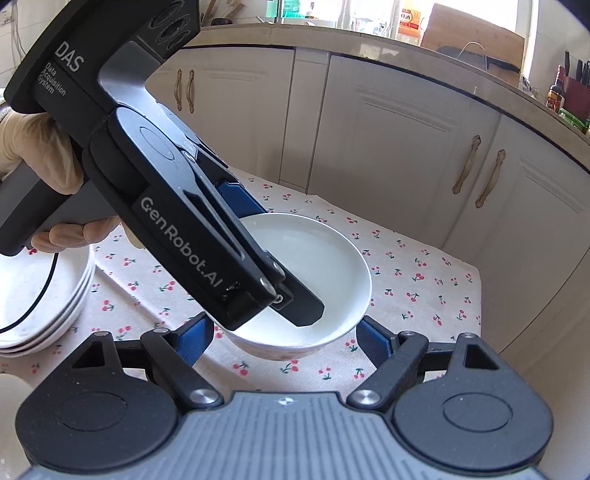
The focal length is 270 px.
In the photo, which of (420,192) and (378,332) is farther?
(420,192)

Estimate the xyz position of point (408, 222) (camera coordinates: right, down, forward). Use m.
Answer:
(0.292, -0.073, 0.607)

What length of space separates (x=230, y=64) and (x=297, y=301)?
71.4 cm

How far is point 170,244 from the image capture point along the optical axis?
69mm

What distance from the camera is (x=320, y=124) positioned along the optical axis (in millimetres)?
583

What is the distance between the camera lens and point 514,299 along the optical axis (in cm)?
52.7

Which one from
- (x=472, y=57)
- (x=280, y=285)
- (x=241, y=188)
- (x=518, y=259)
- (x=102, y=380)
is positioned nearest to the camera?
(x=102, y=380)

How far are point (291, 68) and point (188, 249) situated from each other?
0.63 metres

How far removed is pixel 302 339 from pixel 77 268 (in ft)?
0.88

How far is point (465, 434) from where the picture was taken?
0.117ft

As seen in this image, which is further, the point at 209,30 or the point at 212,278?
the point at 209,30

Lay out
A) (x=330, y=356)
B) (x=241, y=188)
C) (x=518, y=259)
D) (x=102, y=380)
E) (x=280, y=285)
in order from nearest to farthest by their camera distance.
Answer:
1. (x=102, y=380)
2. (x=280, y=285)
3. (x=241, y=188)
4. (x=330, y=356)
5. (x=518, y=259)

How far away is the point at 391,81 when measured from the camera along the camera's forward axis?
44.7 centimetres

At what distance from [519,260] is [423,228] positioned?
26.9 centimetres

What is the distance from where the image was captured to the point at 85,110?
0.06 metres

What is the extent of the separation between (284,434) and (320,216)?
35.8 cm

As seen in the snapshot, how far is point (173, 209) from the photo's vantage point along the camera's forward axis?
66 millimetres

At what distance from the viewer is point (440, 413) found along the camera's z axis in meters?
0.04

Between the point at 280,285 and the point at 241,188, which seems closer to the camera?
the point at 280,285

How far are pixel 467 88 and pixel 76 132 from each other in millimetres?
545

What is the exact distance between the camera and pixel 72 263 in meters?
0.26

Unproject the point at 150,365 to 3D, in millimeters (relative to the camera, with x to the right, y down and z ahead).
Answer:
(-47, 38, 80)

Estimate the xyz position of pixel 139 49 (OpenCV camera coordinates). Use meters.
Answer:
(-0.064, -0.089, 0.082)
